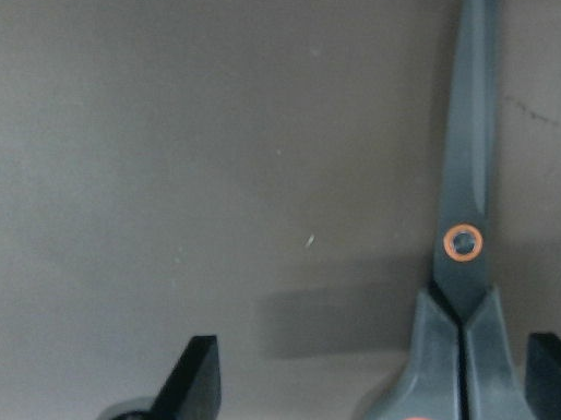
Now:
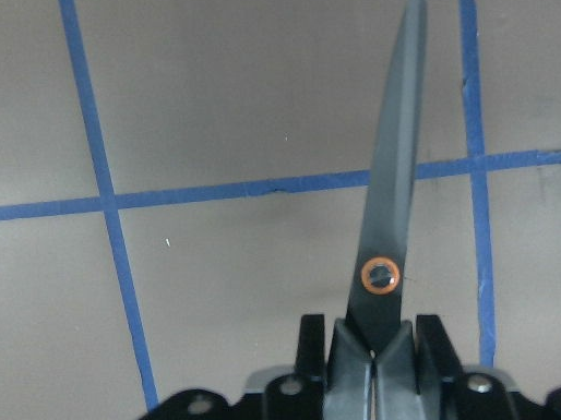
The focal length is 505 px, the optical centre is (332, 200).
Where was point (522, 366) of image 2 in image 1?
out of view
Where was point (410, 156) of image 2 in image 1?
moved
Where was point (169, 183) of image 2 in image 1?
out of view
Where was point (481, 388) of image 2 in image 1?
on the gripper
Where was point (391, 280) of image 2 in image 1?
moved
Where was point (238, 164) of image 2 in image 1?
out of view
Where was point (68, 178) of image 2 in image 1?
out of view
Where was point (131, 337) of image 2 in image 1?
out of view
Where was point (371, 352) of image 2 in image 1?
moved
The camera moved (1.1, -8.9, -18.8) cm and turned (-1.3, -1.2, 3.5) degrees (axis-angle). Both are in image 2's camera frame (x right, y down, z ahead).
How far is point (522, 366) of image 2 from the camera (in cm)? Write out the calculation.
Same point in image 1: out of view, so can't triangulate
Depth by eye: about 33.2 cm
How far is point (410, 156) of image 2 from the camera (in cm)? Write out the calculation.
Same point in image 1: it moved, so can't triangulate
Depth by eye: about 14.6 cm
